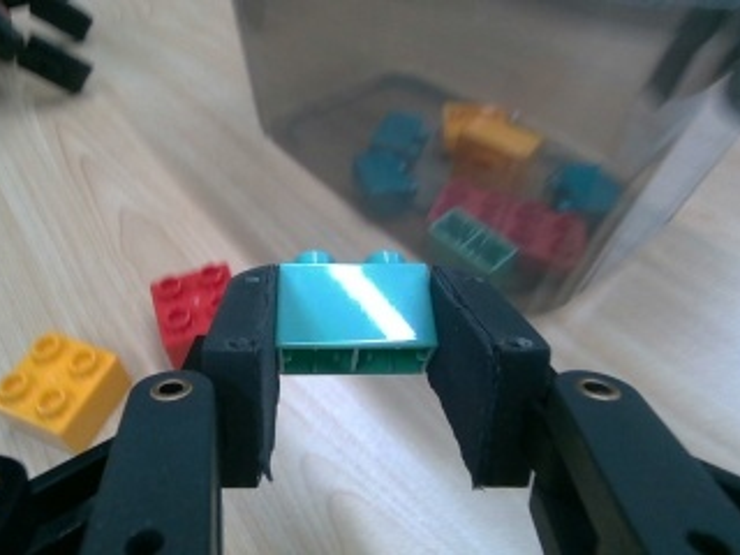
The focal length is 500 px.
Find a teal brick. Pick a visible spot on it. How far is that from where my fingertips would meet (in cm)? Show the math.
Where the fingertips would meet: at (352, 306), depth ≈ 11.2 cm
Teal brick: at (352, 304), depth ≈ 9.9 cm
Ahead = object depth - fingertip depth = 9.9 - 11.2 = -1.3 cm
Right of the fingertips ≈ -0.1 cm
Down from the fingertips ≈ -0.1 cm
Total distance = √(ahead² + right² + down²) = √((-1.3)² + (-0.1)² + (-0.1)²) = 1.3 cm
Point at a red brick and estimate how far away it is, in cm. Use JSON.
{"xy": [186, 304], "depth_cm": 18.8}
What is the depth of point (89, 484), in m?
0.065
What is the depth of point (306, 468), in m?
0.166
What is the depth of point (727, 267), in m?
0.218
